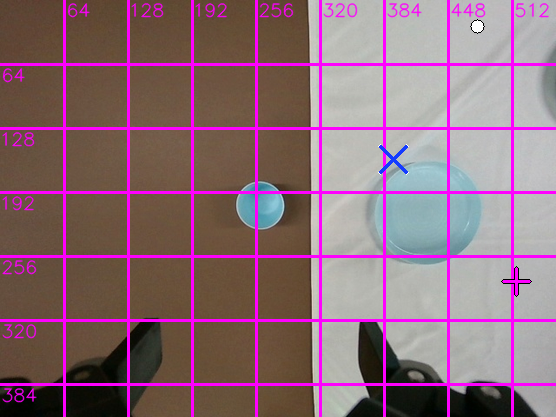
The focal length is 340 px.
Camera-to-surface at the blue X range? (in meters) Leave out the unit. 0.594
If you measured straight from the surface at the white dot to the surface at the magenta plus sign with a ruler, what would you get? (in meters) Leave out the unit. 0.451
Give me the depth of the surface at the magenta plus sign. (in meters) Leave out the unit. 0.609
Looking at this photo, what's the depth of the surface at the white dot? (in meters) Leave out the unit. 0.557
